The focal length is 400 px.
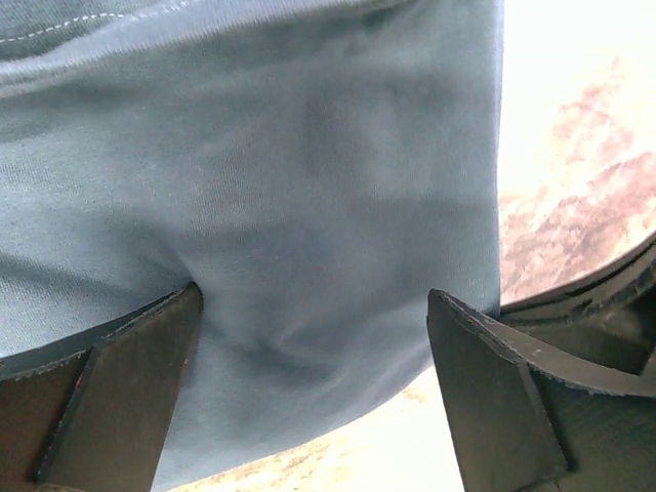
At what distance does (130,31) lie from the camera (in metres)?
0.11

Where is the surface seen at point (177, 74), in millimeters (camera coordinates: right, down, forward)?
(-43, -50, 114)

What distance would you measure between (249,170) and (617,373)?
11.0 cm

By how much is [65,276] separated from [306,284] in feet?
0.27

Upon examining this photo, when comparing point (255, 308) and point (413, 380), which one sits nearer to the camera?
point (255, 308)

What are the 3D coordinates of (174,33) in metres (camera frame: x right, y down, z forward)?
(-0.042, -0.059, 0.109)

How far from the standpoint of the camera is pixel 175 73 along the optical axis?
0.373ft

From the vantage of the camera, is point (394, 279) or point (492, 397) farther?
point (394, 279)

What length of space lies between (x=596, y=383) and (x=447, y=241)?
11.1cm

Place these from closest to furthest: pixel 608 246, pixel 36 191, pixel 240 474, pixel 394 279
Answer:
pixel 36 191 < pixel 394 279 < pixel 240 474 < pixel 608 246

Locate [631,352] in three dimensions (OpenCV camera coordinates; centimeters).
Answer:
(10.0, 3.4, 13.0)

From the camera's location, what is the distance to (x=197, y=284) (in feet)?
0.47

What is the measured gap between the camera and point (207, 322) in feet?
0.48

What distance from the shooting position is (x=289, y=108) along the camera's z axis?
0.13 metres

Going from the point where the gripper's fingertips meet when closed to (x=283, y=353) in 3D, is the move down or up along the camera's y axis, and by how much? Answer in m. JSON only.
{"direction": "down", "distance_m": 0.024}

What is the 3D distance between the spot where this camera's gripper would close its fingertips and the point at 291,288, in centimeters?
0.9

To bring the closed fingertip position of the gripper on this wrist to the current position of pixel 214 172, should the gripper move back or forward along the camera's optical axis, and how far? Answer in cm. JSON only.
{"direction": "back", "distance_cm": 2.2}

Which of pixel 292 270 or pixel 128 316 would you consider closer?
pixel 128 316

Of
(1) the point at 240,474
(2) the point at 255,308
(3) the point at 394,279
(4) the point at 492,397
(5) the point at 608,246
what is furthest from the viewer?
(5) the point at 608,246

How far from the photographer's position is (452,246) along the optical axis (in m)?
0.17

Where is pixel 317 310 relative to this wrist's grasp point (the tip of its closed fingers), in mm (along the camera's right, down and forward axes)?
(2, 7, 12)

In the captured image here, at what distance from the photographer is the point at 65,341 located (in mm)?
92

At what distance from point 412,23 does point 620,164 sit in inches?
5.86

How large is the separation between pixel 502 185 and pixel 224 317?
0.14 metres

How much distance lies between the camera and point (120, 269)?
0.430ft

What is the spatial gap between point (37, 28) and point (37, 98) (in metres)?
0.02

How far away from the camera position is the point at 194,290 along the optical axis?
0.468ft
